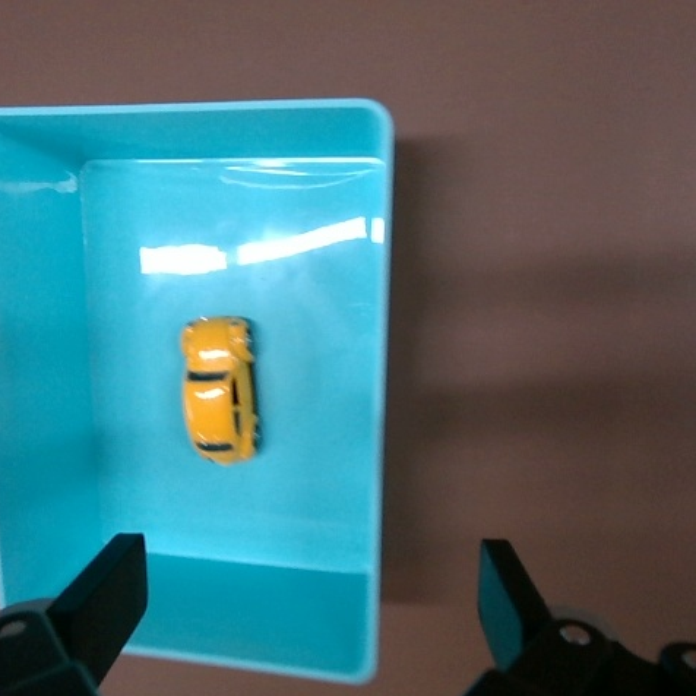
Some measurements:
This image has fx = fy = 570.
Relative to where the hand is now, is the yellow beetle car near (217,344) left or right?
Left.
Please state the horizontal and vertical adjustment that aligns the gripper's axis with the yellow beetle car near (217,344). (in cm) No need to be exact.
8 cm left, 5 cm up.
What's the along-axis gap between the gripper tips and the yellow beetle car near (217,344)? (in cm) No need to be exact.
22 cm.
